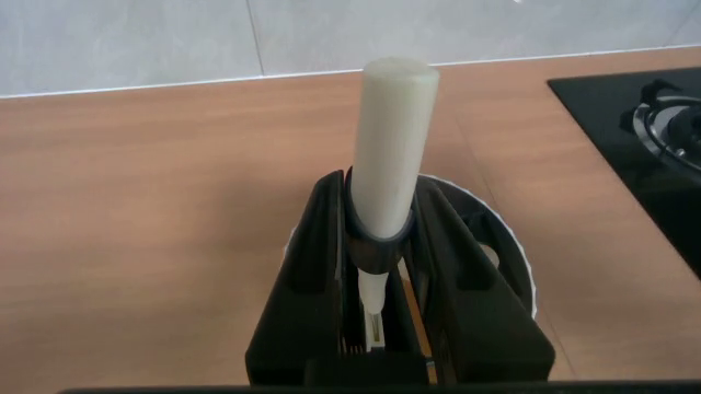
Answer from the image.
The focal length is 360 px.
Input: What's the z-distance of pixel (260,48) from the camera?
A: 123.1 cm
B: 57.8 cm
C: 262.3 cm
Output: B: 57.8 cm
Input: What distance is pixel (665,139) from the camera at?
A: 27.8 cm
B: 14.8 cm
C: 52.5 cm
D: 7.8 cm
Output: C: 52.5 cm
Input: How far from the camera would you say pixel (87,253) is?
A: 22.5 cm
B: 12.7 cm
C: 7.2 cm
D: 39.8 cm
Output: D: 39.8 cm
Input: Depth estimate for pixel (214,223), please.
A: 23.0 cm
B: 42.5 cm
Output: B: 42.5 cm
Input: Pixel (489,84) — depth?
A: 39.2 cm
B: 60.8 cm
Output: B: 60.8 cm
Input: Give me the depth of pixel (84,212).
A: 76.8 cm
B: 42.8 cm
C: 23.9 cm
Output: B: 42.8 cm
Input: How far is pixel (84,212) to pixel (260,48)?
A: 7.4 cm
B: 12.4 cm
C: 20.9 cm
D: 35.0 cm
Output: D: 35.0 cm
Input: please estimate depth for pixel (71,22)
A: 108.4 cm
B: 49.6 cm
C: 22.7 cm
D: 10.4 cm
Output: B: 49.6 cm
